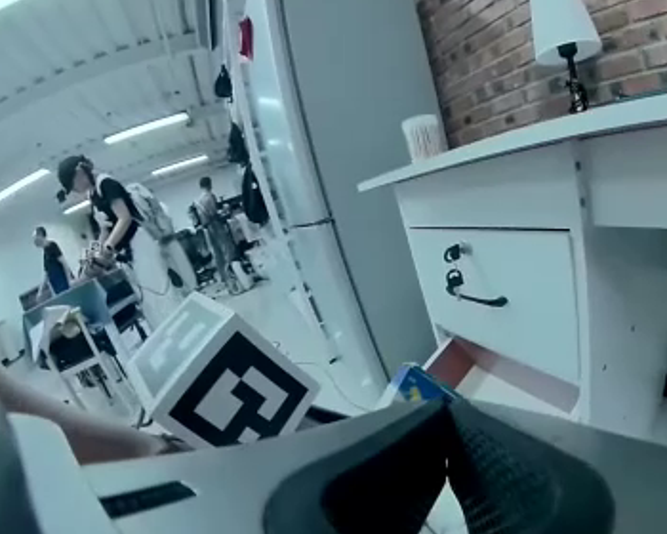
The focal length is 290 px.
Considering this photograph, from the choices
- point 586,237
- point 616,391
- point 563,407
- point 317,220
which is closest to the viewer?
point 586,237

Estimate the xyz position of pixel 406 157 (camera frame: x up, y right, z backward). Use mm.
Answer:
(380, 236, -934)

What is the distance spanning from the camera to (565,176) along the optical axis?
18.4 cm

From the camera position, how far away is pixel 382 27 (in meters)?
0.836

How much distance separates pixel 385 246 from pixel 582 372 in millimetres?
760

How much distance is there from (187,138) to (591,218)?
6.072 meters

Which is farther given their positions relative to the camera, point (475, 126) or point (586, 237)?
point (475, 126)

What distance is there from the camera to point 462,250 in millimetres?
361

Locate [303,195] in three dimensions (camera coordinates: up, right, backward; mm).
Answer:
(212, -93, -886)

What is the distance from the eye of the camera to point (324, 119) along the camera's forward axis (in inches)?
32.82

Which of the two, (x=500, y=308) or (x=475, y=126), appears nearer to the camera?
(x=500, y=308)

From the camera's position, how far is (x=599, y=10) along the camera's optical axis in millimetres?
345

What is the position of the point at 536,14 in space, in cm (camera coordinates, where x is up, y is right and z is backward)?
(61.2, 41.8, -41.8)

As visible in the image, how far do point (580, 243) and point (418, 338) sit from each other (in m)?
0.911

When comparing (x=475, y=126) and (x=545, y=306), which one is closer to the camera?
(x=545, y=306)

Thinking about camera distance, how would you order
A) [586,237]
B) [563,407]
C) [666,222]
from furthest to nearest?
1. [563,407]
2. [586,237]
3. [666,222]

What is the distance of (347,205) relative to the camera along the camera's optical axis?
89.3 cm

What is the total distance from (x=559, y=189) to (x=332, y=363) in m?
1.487

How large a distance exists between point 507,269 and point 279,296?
10.408 ft

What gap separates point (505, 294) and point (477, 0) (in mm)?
1039

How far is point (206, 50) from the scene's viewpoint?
10.319 ft

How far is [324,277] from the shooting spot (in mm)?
1001

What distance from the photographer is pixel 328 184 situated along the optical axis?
865mm
